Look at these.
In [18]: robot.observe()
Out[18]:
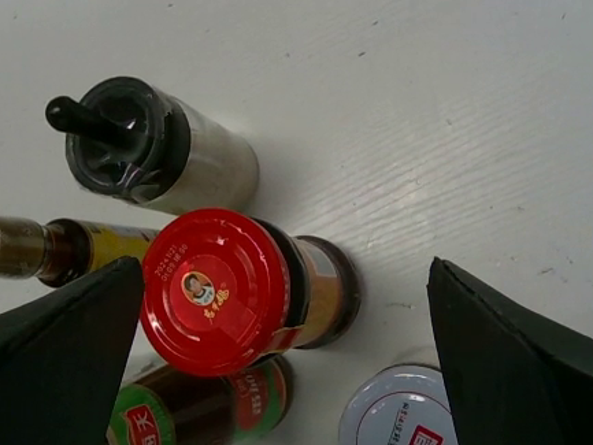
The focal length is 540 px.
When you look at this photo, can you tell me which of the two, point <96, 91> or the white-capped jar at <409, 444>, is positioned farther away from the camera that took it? Point <96, 91>.
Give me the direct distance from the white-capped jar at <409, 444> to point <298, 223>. 6.4 inches.
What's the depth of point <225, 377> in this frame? 10.3 inches.
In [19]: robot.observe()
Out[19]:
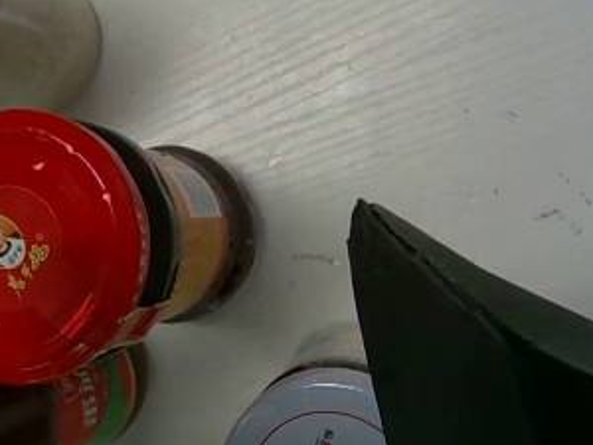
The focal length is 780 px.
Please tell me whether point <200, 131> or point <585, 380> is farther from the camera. Point <200, 131>.
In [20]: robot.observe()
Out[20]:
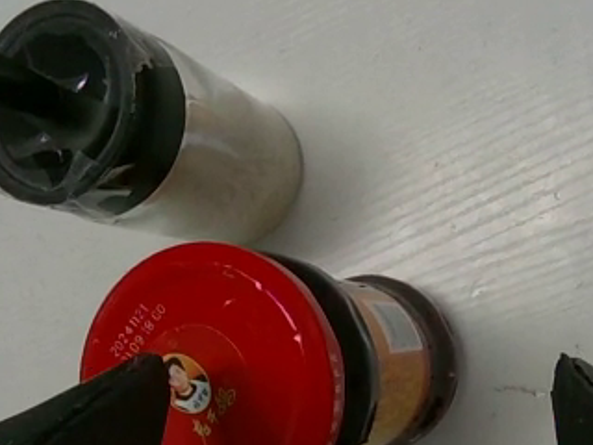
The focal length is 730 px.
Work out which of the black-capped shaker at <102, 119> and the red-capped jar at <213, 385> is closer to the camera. The red-capped jar.
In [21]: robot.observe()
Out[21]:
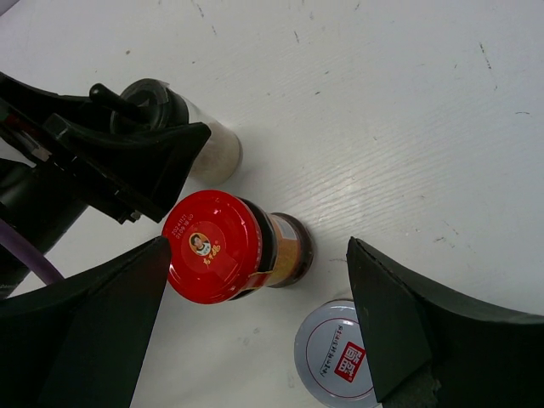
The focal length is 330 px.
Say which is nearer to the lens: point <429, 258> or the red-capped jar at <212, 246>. The red-capped jar at <212, 246>.
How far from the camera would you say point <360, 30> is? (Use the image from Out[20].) 12.1 inches.
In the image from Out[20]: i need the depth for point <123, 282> 6.9 inches.
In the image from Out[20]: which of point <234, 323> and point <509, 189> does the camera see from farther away Point <509, 189>.
